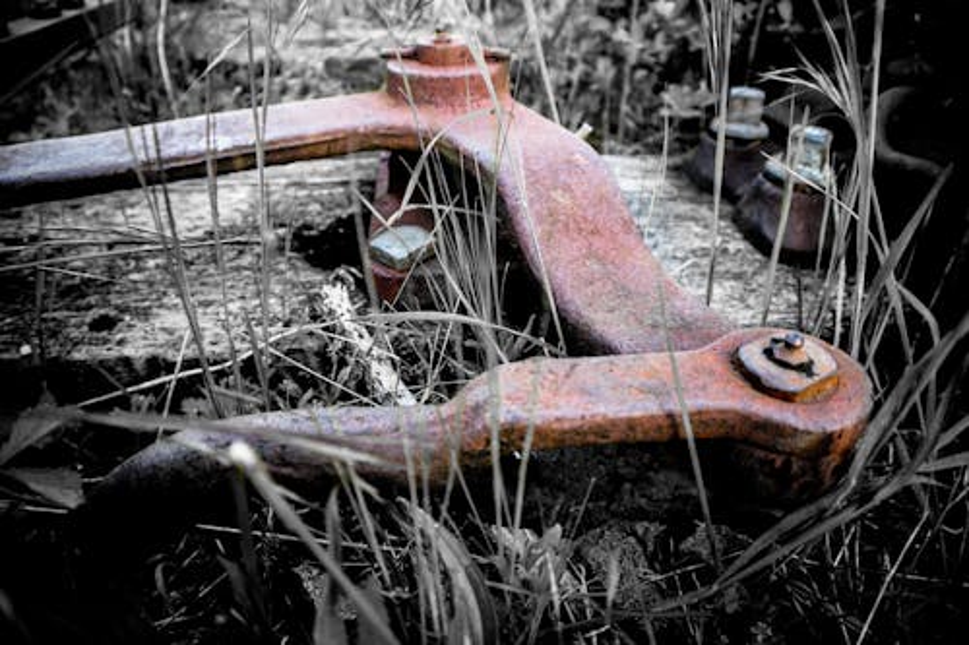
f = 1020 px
Can you measure the rusted metal arm at column 547, row 417 to the metal bolt at column 789, row 367? Answer: roughly 142 mm
How far does the metal bolt at column 789, row 367 lie from the point of view of this shot? Answer: Depth: 566 mm.
Longest visible extent of the metal bolt at column 789, row 367? Answer: around 56 mm
